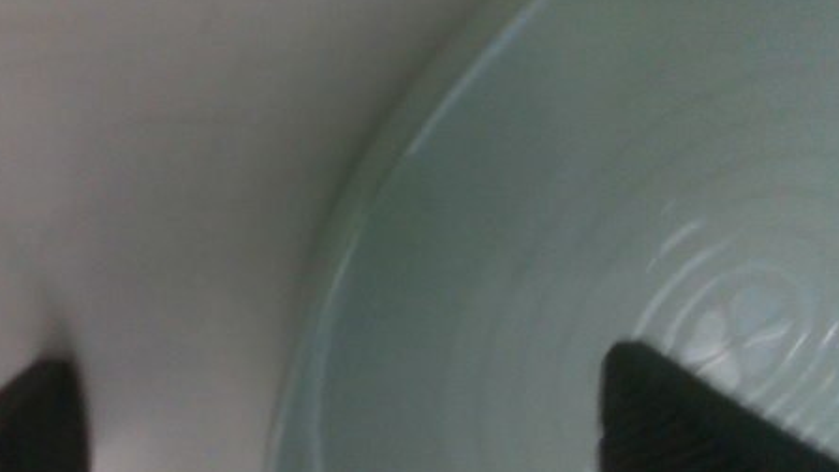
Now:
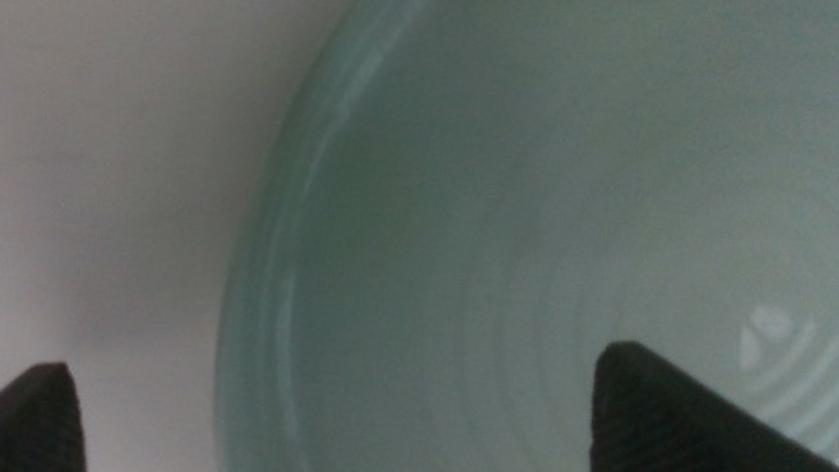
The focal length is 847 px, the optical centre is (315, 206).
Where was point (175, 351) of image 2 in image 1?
[292, 314]
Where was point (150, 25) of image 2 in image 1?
out of view
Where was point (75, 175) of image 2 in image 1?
[198, 129]
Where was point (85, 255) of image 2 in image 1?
[204, 217]
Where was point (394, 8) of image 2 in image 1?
out of view
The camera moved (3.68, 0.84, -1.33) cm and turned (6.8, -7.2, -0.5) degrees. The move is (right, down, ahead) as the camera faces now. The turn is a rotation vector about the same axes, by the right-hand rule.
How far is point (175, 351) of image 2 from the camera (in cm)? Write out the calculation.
In image 1: (292, 314)
Lens distortion: small
With the camera's turn undone = (292, 314) rotated by (-6.8, 7.2, 0.5) degrees = (398, 419)
Disparity in x = 398 - 175 = 223 px
Pixels from centre = 398 - 315 = 83 px
Depth = (focal length * move right - pixels from centre * move ahead) / disparity = (847 * 3.68 - 83 * (-1.33)) / 223 = (3116.96 - (-110.39)) / 223 = 3227.35 / 223 = 14.5 cm
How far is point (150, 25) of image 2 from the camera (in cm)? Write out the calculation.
In image 1: out of view, so can't triangulate
Depth ≈ 13.2 cm
